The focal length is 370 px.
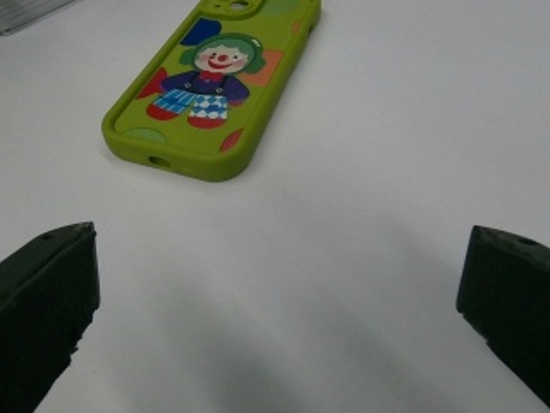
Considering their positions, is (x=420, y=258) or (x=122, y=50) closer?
(x=420, y=258)

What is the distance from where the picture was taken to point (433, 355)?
0.123 metres

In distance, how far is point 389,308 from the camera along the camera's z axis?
0.433ft

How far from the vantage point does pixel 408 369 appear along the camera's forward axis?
121 millimetres

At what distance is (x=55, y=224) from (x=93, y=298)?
0.098 meters

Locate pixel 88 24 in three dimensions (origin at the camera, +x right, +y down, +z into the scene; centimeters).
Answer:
(-13.3, -12.9, 25.3)

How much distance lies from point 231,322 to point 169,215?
0.055 metres

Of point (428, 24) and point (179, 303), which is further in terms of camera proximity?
point (428, 24)

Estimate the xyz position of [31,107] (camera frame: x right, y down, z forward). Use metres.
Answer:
(-0.142, -0.058, 0.205)

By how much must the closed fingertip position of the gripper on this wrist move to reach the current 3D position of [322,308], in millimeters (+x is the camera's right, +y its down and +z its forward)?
(18, 29, 20)

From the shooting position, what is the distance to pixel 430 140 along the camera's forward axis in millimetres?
175

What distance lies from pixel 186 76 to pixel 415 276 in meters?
0.146

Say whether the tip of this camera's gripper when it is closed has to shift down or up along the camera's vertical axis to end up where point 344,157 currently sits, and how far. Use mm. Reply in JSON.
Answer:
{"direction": "up", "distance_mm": 29}

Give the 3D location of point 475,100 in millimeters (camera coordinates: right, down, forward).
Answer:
(95, -51, 188)

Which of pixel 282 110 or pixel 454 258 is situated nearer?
pixel 454 258

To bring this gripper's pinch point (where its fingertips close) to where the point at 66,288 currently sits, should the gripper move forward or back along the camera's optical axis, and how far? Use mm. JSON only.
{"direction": "back", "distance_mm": 43}

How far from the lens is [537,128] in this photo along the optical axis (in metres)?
0.176

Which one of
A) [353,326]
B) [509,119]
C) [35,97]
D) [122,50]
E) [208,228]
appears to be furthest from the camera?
[122,50]

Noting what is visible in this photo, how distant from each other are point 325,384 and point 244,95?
0.429 ft

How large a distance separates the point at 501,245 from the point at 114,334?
0.398 ft

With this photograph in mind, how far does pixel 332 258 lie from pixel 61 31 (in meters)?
0.250

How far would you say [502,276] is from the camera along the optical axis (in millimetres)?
79

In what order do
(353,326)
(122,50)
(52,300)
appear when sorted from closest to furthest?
(52,300), (353,326), (122,50)

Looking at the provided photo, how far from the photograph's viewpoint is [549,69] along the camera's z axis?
197 mm

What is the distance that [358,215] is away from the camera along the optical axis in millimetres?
154

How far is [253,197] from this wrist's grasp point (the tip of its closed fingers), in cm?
5.1

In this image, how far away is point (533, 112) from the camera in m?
0.181
